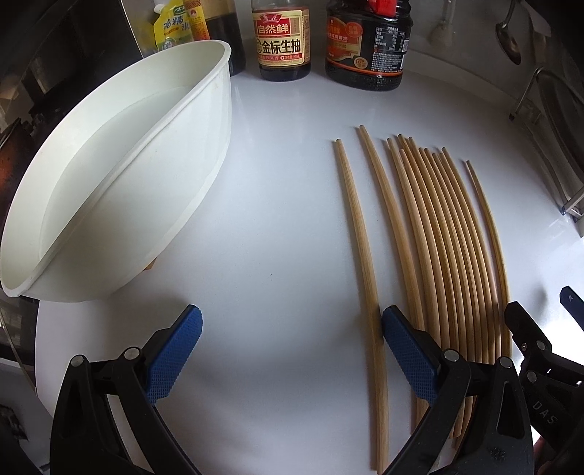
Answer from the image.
**Work out how far point x=134, y=92 is from the camera's viewpoint. (in inches)**
Judging by eye, point x=134, y=92 is 7.5 inches from the camera.

**Work out how far the white bowl at pixel x=120, y=165 is from the camera's viewpoint. (in inches)**
Judging by eye, the white bowl at pixel x=120, y=165 is 2.5 inches from the camera.

**Work out how far point x=310, y=104 is from the camera's viewpoint. (in inches)**
Judging by eye, point x=310, y=104 is 7.8 inches from the camera.

**Work out how far the white counter at pixel x=277, y=204 is from the camera's viewpoint. (in inches)**
Judging by eye, the white counter at pixel x=277, y=204 is 5.8 inches from the camera.

**Work out how far point x=376, y=157 is from the camera's viewpoint. (in inches)**
Judging by eye, point x=376, y=157 is 6.2 inches from the camera.

**Work out how far point x=312, y=334 is from the camera's viewpoint. (in inches)**
Judging by eye, point x=312, y=334 is 4.4 inches from the camera.

**what's the real distance point x=134, y=92 to the white counter at pixel x=277, y=204
(in inches)**
The distance of point x=134, y=92 from the white counter at pixel x=277, y=204 is about 10.7 inches.

